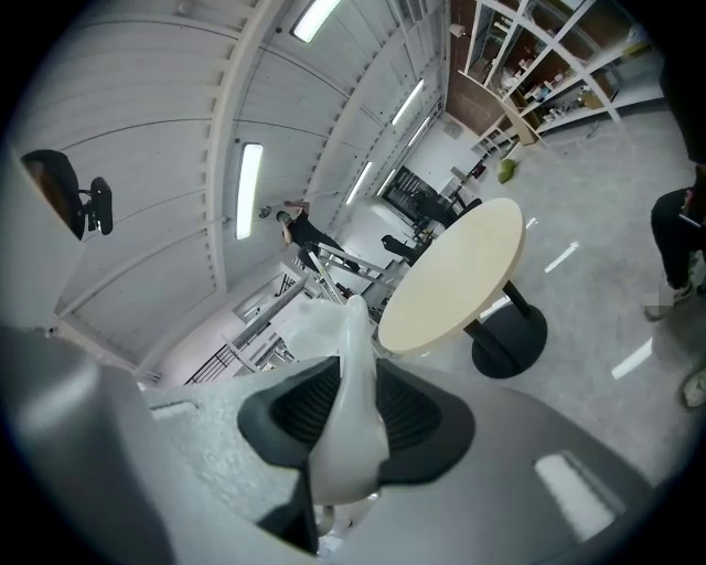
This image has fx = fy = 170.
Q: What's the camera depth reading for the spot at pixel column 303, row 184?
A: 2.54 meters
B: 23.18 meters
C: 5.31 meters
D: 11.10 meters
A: A
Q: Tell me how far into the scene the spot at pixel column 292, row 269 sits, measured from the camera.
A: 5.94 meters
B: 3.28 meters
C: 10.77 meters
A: B
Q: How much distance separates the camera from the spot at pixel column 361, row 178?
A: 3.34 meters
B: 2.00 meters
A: A
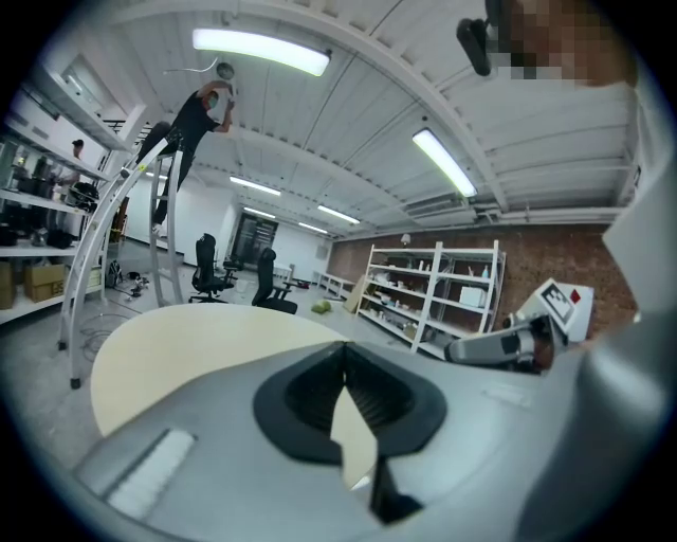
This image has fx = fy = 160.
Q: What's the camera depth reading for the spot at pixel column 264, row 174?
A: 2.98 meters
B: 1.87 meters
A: A
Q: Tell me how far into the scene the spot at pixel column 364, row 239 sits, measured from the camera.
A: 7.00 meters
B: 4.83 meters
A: B
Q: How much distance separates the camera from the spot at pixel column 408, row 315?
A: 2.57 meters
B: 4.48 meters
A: A
